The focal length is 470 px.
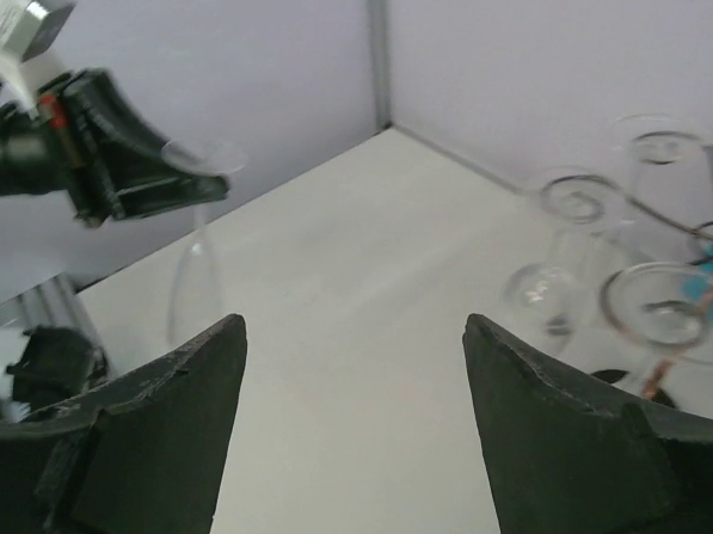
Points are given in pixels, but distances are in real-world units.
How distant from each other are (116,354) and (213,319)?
143 millimetres

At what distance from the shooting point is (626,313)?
9.80 inches

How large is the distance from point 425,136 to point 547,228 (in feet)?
1.152

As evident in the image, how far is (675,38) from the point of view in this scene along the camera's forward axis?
21.68 inches

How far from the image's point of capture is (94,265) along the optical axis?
0.849m

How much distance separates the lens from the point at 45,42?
29.1cm

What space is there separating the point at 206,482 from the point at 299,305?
0.601 meters

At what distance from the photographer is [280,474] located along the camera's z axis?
1.755 feet

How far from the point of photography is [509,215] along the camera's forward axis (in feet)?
2.625

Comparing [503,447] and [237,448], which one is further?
[237,448]

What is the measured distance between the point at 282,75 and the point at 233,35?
12.4 cm

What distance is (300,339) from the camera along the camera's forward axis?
0.662 meters

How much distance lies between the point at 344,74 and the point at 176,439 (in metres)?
0.990

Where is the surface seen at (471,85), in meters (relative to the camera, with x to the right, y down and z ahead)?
(0.204, -0.323, 0.826)

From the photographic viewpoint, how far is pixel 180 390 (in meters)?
0.094

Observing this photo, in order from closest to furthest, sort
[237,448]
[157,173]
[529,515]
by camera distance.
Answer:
[529,515]
[157,173]
[237,448]

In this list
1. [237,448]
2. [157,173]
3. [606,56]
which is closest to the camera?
[157,173]

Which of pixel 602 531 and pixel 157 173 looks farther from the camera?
pixel 157 173

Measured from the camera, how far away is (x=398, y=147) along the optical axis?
0.972 m

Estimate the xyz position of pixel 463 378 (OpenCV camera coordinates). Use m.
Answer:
(0.139, 0.143, 0.599)

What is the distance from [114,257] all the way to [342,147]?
0.529 meters

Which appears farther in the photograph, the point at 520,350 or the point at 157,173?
the point at 157,173

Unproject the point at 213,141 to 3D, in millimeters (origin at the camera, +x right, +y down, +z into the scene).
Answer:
(-266, -233, 868)
